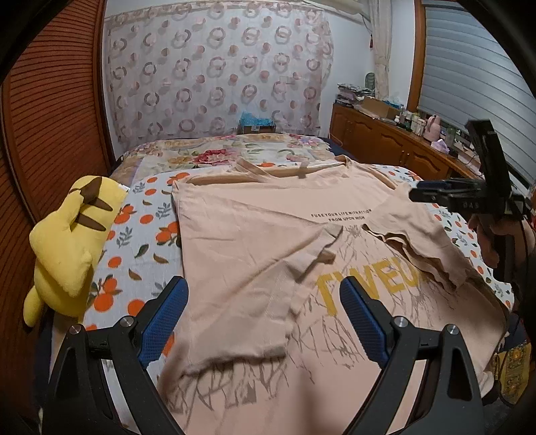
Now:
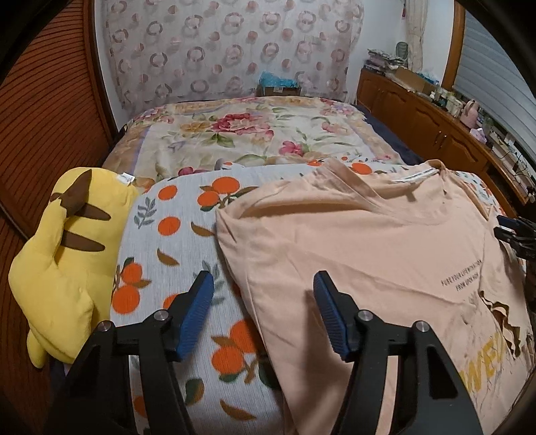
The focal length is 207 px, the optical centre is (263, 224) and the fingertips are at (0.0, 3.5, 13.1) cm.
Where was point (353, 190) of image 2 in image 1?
[248, 171]
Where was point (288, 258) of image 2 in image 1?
[201, 197]
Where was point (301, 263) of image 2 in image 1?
[207, 198]
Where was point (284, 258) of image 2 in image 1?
[200, 197]
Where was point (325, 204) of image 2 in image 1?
[231, 179]
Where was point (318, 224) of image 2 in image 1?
[225, 187]
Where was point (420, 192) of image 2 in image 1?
[314, 173]
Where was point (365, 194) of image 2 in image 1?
[256, 172]
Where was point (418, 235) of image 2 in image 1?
[297, 192]
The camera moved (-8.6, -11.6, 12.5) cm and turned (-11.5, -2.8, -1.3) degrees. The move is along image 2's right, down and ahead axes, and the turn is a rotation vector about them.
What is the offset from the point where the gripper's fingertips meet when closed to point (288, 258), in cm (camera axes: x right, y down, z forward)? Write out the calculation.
In image 1: (201, 197)
Lens distortion: small
Without the rotation = (201, 197) rotated by (11.5, 2.8, 1.3) degrees = (210, 152)
Disparity in y = 152 − 258 = -106 px
Pixels from centre = 152 − 224 = -72 px
Depth = (focal length × move down − pixels from centre × move ahead) ÷ disparity = (207 × (-11.6) − (-72) × 12.5) ÷ (-106) = (-2401.2 − (-900)) ÷ (-106) = -1501.2 ÷ (-106) = 14.2 cm
Right of the camera = (x − centre x) × depth ÷ focal length = (288 − 263) × 14.2 ÷ 207 = 1.7 cm
Down from the camera = (y − centre y) × depth ÷ focal length = (258 − 224) × 14.2 ÷ 207 = 2.3 cm
Offset = (right, down, depth) − fingertips = (1.7, 2.3, 14.2) − (0.0, 3.5, 13.1) = (1.7, -1.2, 1.1) cm
Between the fingers? maybe
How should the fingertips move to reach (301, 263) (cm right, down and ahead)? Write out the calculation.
In image 1: (207, 198)
Lens distortion: small
Without the rotation = (207, 198) rotated by (11.5, 2.8, 1.3) degrees = (216, 153)
Disparity in y = 153 − 263 = -110 px
Pixels from centre = 153 − 224 = -71 px
Depth = (focal length × move down − pixels from centre × move ahead) ÷ disparity = (207 × (-11.6) − (-71) × 12.5) ÷ (-110) = (-2401.2 − (-887.5)) ÷ (-110) = -1513.7 ÷ (-110) = 13.8 cm
Right of the camera = (x − centre x) × depth ÷ focal length = (301 − 263) × 13.8 ÷ 207 = 2.5 cm
Down from the camera = (y − centre y) × depth ÷ focal length = (263 − 224) × 13.8 ÷ 207 = 2.6 cm
Offset = (right, down, depth) − fingertips = (2.5, 2.6, 13.8) − (0.0, 3.5, 13.1) = (2.5, -0.9, 0.7) cm
Between the fingers? maybe
